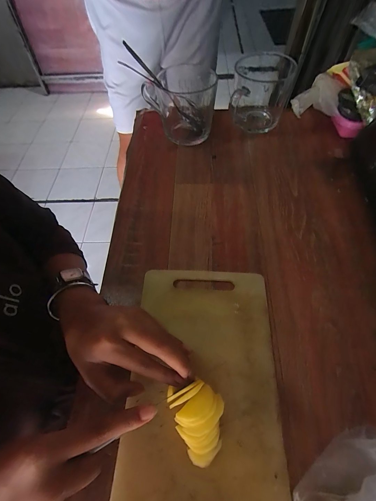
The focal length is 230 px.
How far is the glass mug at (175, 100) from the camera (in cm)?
41.3
